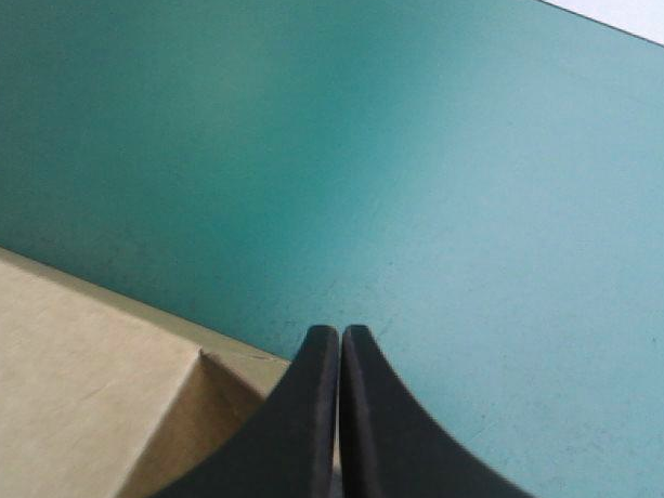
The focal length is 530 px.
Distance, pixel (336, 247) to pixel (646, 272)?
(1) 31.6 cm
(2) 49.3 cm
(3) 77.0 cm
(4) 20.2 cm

(4) 20.2 cm

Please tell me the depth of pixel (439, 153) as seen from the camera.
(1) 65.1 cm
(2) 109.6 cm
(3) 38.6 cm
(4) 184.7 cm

(3) 38.6 cm

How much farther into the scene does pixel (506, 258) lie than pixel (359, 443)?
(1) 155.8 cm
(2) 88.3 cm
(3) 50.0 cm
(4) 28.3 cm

(4) 28.3 cm

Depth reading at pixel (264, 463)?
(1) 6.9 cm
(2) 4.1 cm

(1) 6.9 cm

